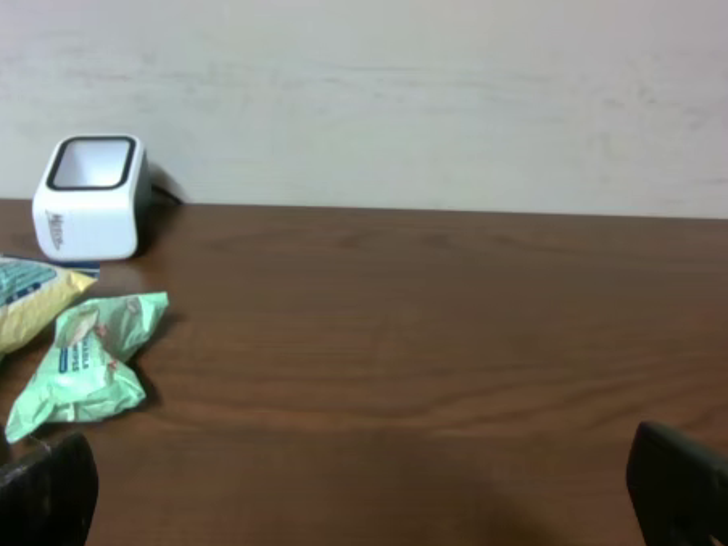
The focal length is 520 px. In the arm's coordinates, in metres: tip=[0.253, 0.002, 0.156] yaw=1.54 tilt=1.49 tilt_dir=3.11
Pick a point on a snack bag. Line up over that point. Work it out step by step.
Snack bag: pixel (84, 387)
Going straight down, the gripper lands: below the image
Error right in the image ~ -0.155 m
Error up in the image ~ 0.168 m
Image right, in the arm's axes = (cos(yaw), sin(yaw)) = (cos(1.54), sin(1.54)) = (0.031, 1.000)
Image up, in the arm's axes = (-sin(yaw), cos(yaw)) = (-1.000, 0.031)
Move = error right * image right + error up * image up = -0.155 * (0.031, 1.000) + 0.168 * (-1.000, 0.031) = (-0.173, -0.150) m
New position = tip + move = (0.253, 0.002) + (-0.173, -0.150) = (0.080, -0.148) m
Distance to move = sqrt((-0.173)**2 + (-0.150)**2) = 0.229 m
Lined up before moving (within 0.02 m)? 0.229 >= 0.02, so no
